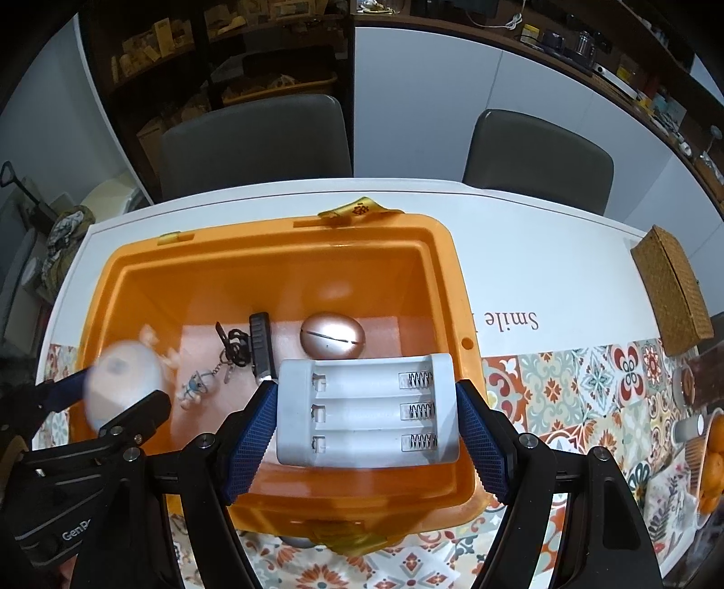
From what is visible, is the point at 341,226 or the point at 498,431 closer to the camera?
the point at 498,431

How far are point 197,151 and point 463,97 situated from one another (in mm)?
692

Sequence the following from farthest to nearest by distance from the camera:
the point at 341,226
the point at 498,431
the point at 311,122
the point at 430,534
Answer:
the point at 311,122, the point at 430,534, the point at 341,226, the point at 498,431

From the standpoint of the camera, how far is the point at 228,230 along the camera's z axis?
180mm

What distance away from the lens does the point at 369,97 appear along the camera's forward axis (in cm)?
58.2

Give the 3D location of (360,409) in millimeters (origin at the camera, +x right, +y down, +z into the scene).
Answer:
(-2, 40, 110)

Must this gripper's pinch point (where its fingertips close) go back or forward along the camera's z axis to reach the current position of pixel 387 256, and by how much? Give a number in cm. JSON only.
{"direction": "forward", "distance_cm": 7.3}

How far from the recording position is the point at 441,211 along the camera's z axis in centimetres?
39.1

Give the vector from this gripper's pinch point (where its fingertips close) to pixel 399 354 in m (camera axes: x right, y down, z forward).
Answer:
(0.032, 0.006, 0.149)

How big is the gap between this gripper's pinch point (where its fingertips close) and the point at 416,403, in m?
0.03

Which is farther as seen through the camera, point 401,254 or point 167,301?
point 167,301

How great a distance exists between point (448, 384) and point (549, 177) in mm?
527

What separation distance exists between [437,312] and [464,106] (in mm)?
774

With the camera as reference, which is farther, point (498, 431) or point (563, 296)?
point (563, 296)

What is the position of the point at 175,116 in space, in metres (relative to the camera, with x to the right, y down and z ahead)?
(-0.698, -0.718, 0.650)

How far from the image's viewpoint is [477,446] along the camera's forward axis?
0.08 metres

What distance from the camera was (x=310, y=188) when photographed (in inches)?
15.98

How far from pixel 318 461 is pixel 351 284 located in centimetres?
15.7

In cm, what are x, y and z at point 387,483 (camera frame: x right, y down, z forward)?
(1.9, 15.5, 21.9)

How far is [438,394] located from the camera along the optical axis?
0.10m

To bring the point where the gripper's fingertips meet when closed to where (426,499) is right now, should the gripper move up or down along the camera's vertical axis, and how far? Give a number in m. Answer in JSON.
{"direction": "down", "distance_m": 0.062}

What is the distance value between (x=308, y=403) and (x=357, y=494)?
172mm

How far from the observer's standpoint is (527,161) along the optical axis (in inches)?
15.32

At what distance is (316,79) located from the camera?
0.65 meters

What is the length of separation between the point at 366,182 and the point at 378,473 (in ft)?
1.32

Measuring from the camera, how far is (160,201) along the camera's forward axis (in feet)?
2.93

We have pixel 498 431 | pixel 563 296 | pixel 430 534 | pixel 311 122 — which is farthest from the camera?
pixel 311 122
